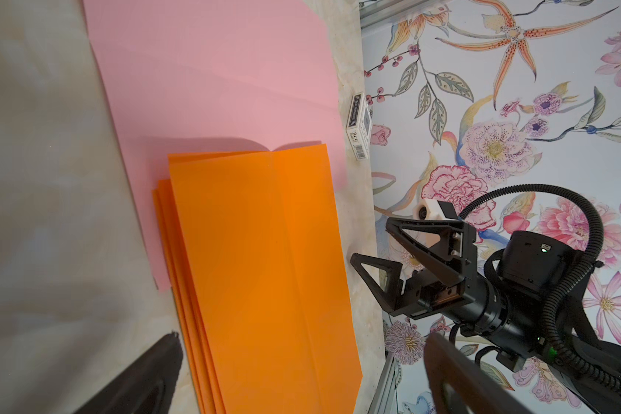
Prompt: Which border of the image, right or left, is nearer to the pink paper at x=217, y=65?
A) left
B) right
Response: A) left

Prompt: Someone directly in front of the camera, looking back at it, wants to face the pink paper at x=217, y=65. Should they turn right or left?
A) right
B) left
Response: A) right

